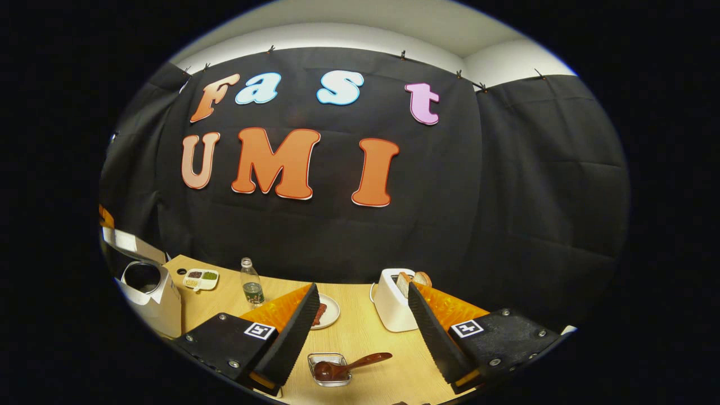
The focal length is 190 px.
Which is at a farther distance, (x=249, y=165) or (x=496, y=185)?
(x=496, y=185)

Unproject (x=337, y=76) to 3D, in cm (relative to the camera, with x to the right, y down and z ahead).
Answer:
(-10.6, -65.8, 60.2)

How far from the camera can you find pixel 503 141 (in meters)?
0.694

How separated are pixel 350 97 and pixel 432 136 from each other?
1.416 feet

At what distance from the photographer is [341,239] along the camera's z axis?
748 mm

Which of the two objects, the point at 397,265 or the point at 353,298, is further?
the point at 397,265

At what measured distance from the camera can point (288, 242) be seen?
0.714 metres

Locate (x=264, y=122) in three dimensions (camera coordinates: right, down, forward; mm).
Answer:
(-399, -395, 596)

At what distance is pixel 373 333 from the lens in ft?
1.316

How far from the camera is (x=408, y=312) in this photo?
37.6 cm

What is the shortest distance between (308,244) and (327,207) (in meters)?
0.198

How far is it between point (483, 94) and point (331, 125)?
3.566 ft

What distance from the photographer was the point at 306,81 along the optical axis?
58.4 cm

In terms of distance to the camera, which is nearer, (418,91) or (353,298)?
(353,298)

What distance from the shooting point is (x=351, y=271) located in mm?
779

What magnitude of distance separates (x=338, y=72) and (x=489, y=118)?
903 millimetres

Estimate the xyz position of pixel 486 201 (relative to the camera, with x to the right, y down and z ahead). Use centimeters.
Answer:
(64.0, -3.0, 76.2)

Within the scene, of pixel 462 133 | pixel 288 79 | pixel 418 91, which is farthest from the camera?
pixel 462 133

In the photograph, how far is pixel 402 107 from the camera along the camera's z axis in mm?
695

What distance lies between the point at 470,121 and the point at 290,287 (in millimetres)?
1313

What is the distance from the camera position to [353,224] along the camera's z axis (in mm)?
749

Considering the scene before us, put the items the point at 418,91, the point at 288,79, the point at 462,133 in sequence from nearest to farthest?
1. the point at 288,79
2. the point at 418,91
3. the point at 462,133

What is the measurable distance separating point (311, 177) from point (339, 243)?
330 mm
